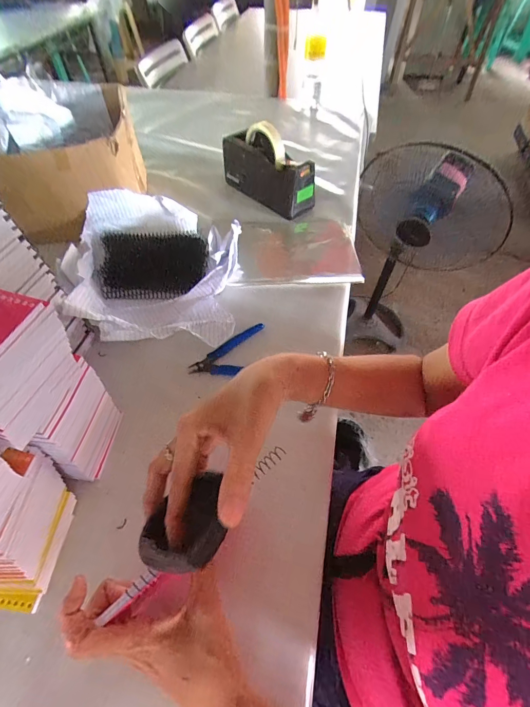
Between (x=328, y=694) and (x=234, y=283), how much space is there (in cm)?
56.2

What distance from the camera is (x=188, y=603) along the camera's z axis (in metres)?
0.252

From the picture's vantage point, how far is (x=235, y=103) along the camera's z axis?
0.947 meters

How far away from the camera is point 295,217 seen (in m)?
0.638

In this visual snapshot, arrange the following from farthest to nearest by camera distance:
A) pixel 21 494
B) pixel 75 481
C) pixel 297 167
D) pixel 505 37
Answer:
1. pixel 505 37
2. pixel 297 167
3. pixel 75 481
4. pixel 21 494

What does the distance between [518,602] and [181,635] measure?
0.720 feet

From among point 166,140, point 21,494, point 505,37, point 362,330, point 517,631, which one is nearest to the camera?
point 517,631

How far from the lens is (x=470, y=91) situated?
1983mm

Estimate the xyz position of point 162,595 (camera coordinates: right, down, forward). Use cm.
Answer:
(-7.9, 18.5, 25.1)

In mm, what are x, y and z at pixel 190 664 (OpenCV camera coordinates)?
(-52, 220, 233)

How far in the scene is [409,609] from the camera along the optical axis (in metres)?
0.240

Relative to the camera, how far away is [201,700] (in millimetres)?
226

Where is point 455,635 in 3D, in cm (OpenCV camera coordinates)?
(11.6, 17.2, 20.0)

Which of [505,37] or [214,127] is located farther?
[505,37]

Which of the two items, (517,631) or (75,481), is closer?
(517,631)

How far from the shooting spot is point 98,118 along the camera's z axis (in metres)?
0.614

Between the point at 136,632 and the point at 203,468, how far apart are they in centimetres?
12.2

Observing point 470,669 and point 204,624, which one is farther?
point 204,624

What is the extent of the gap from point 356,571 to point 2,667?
33.2cm

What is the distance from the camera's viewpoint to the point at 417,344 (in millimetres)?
1479

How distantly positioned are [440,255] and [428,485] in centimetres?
94.5

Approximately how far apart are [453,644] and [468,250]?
107.0 centimetres

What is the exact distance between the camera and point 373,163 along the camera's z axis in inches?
33.04
